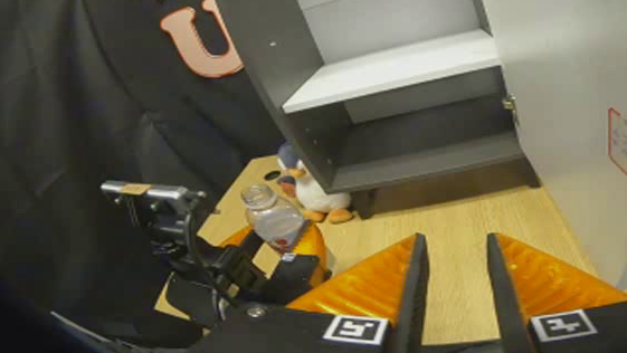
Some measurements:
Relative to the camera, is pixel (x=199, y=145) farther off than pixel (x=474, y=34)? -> Yep.
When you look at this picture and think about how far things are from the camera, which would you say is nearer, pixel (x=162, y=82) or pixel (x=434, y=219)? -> pixel (x=434, y=219)
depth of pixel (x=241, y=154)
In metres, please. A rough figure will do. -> 1.36
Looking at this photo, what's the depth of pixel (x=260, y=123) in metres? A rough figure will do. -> 1.26
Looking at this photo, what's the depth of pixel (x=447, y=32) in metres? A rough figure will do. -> 0.74
